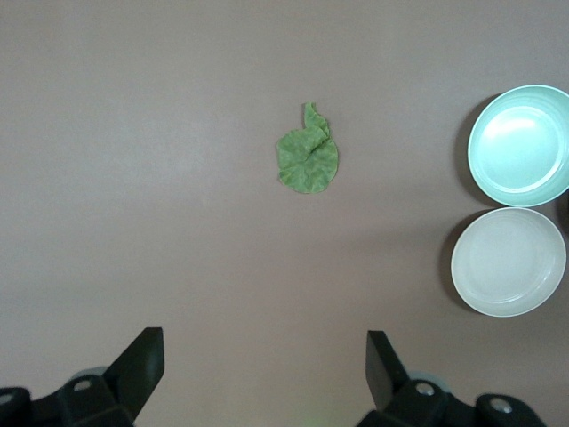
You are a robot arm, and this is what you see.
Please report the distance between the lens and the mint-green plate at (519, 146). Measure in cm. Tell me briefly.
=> The mint-green plate at (519, 146) lies at roughly 58.0cm from the camera.
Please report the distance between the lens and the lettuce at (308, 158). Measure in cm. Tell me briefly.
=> The lettuce at (308, 158) lies at roughly 58.8cm from the camera.
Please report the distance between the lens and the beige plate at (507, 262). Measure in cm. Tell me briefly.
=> The beige plate at (507, 262) lies at roughly 61.3cm from the camera.
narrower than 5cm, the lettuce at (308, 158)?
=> no
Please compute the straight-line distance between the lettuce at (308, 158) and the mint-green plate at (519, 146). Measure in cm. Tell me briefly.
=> The distance separating the lettuce at (308, 158) and the mint-green plate at (519, 146) is roughly 35.8cm.
